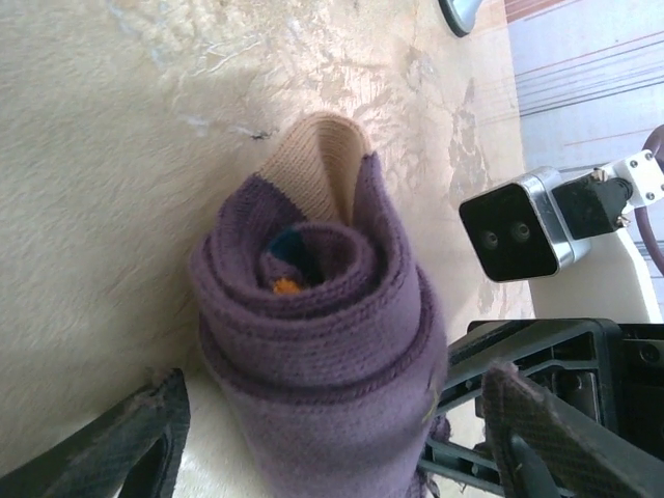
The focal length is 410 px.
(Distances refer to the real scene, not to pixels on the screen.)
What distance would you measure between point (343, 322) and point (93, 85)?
74 mm

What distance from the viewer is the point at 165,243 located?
0.322ft

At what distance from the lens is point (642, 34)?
1.309ft

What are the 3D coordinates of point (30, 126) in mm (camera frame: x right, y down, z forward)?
(-58, -23, 77)

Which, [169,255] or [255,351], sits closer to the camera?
[255,351]

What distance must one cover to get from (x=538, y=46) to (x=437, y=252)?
0.359m

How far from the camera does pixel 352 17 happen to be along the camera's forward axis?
0.568 feet

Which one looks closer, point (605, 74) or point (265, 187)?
point (265, 187)

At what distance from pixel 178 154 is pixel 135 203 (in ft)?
0.059

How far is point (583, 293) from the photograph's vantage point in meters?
0.165

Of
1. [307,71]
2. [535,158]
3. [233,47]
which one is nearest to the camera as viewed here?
[233,47]

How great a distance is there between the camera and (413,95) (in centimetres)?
21.7

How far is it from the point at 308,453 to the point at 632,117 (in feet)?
1.649

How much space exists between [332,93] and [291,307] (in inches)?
4.38

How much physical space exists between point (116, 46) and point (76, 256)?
49 mm

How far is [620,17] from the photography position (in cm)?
40.4

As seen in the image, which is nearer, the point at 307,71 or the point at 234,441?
the point at 234,441

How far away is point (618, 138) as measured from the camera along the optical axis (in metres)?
0.434

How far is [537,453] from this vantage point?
0.232ft

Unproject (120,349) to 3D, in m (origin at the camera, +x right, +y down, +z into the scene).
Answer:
(-0.046, 0.023, 0.088)

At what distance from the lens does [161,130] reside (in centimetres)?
9.9

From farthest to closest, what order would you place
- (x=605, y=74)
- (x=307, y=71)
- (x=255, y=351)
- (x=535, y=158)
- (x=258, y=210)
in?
(x=535, y=158) → (x=605, y=74) → (x=307, y=71) → (x=258, y=210) → (x=255, y=351)

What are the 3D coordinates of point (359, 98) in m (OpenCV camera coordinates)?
(0.014, -0.064, 0.174)
